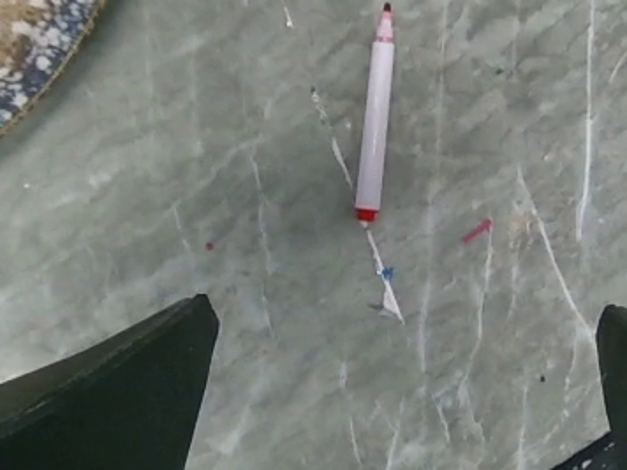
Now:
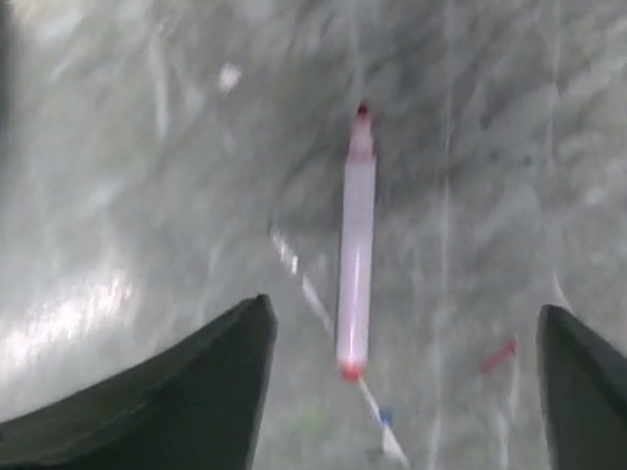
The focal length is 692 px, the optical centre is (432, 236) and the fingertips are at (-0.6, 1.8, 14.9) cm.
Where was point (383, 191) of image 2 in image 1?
[397, 75]
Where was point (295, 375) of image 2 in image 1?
[318, 222]
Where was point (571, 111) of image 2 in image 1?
[528, 39]
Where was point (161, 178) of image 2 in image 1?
[237, 39]
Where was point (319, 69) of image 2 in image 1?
out of view
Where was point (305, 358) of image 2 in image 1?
[328, 208]
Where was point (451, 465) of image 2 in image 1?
[437, 329]
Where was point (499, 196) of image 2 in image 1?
[478, 95]
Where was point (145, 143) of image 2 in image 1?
[230, 9]
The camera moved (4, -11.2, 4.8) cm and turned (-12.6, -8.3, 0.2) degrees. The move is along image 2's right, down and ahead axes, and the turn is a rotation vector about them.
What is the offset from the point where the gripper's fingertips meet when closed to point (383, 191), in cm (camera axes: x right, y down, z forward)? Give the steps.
In image 1: (397, 75)
Lens distortion: small
Corrected for the turn = (397, 75) rotated by (12.6, 8.3, -0.2) degrees = (498, -98)
Shift in y = -98 − 191 = -289 px
Pixels from centre = -98 − 236 = -334 px
Depth = (focal length × move down − pixels from centre × move ahead) ÷ shift = (692 × (-11.2) − (-334) × 4.8) ÷ (-289) = (-7750.4 − (-1603.2)) ÷ (-289) = -6147.2 ÷ (-289) = 21.3 cm
Right of the camera = (x − centre x) × depth ÷ focal length = (383 − 432) × 21.3 ÷ 692 = -1.5 cm
Down from the camera = (y − centre y) × depth ÷ focal length = (191 − 236) × 21.3 ÷ 692 = -1.4 cm
Offset = (right, down, depth) − fingertips = (-1.5, -1.4, 21.3) − (-0.6, 1.8, 14.9) = (-0.9, -3.2, 6.4) cm
Between the fingers? no
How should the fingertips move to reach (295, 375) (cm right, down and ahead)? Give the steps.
In image 1: (318, 222)
Lens distortion: small
Corrected for the turn = (318, 222) rotated by (12.6, 8.3, -0.2) degrees = (418, 68)
Shift in y = 68 − 375 = -307 px
Pixels from centre = 68 − 236 = -168 px
Depth = (focal length × move down − pixels from centre × move ahead) ÷ shift = (692 × (-11.2) − (-168) × 4.8) ÷ (-307) = (-7750.4 − (-806.4)) ÷ (-307) = -6944 ÷ (-307) = 22.6 cm
Right of the camera = (x − centre x) × depth ÷ focal length = (295 − 432) × 22.6 ÷ 692 = -4.5 cm
Down from the camera = (y − centre y) × depth ÷ focal length = (375 − 236) × 22.6 ÷ 692 = 4.5 cm
Offset = (right, down, depth) − fingertips = (-4.5, 4.5, 22.6) − (-0.6, 1.8, 14.9) = (-3.9, 2.7, 7.7) cm
Between the fingers? no
